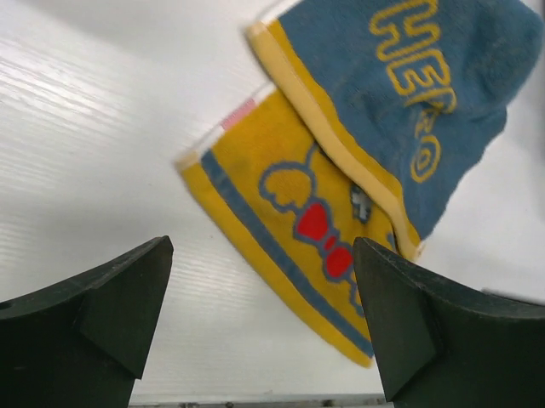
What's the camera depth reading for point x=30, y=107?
The camera is 16.4 cm from point x=30, y=107.

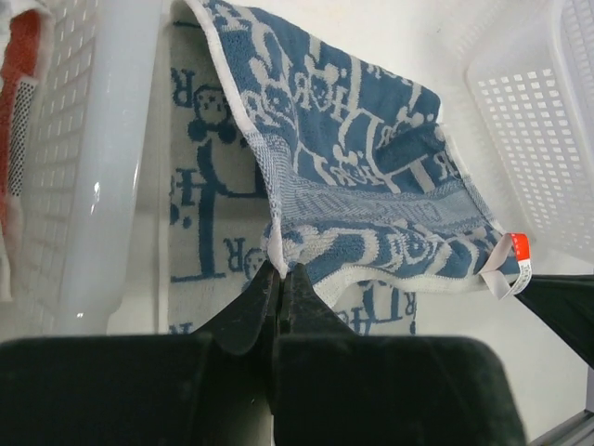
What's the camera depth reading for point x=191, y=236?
The camera is 23.6 cm from point x=191, y=236.

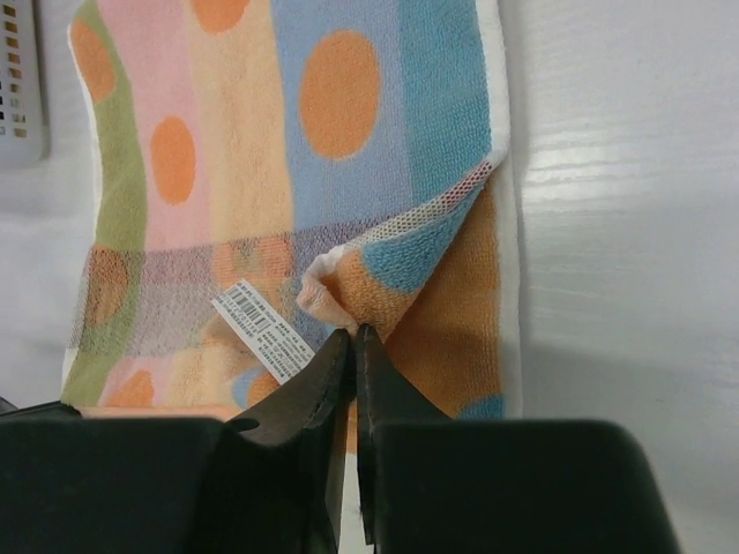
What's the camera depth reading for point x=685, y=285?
The camera is 11.7 cm from point x=685, y=285.

